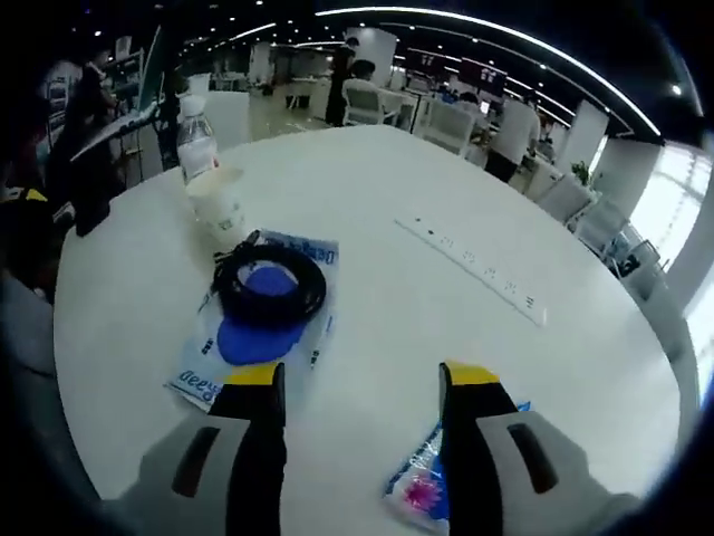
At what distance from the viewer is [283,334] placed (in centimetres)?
19.7

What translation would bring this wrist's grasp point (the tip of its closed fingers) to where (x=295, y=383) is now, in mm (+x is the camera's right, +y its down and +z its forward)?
(-65, 43, 43)

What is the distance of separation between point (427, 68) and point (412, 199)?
131.84 inches

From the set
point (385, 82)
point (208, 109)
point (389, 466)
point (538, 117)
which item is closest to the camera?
point (389, 466)

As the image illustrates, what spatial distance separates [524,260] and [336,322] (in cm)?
37.9

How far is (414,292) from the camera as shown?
0.906ft

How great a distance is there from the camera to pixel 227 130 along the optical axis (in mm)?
1451

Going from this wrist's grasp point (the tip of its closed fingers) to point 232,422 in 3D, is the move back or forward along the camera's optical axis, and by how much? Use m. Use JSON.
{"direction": "back", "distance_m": 0.072}

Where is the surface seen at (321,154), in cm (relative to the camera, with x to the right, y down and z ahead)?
(-9.3, -26.2, 51.9)

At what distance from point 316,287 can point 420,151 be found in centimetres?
64.8

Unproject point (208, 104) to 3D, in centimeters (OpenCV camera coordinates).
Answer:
(-119.1, -124.4, 123.1)

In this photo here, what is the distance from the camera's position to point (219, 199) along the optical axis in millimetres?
215

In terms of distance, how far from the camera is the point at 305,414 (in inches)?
6.30

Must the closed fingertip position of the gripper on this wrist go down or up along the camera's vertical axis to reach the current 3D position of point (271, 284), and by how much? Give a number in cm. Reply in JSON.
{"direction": "up", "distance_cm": 3.5}

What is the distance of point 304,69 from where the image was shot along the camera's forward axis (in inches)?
159.17

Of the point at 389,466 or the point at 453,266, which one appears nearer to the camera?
the point at 389,466

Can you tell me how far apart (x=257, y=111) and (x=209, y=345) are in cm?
522.5

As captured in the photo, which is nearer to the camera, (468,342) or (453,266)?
(468,342)

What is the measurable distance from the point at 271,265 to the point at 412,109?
145.27 inches

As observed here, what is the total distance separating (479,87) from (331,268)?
3.101m

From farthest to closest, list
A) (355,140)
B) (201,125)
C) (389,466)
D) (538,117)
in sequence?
(538,117), (355,140), (201,125), (389,466)

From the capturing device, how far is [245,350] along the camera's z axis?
0.179m

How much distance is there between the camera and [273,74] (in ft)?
13.194

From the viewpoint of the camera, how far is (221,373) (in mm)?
158

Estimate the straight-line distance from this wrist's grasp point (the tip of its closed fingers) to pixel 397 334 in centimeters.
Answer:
10.8

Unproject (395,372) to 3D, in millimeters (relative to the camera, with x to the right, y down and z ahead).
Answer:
(32, 101, 202)
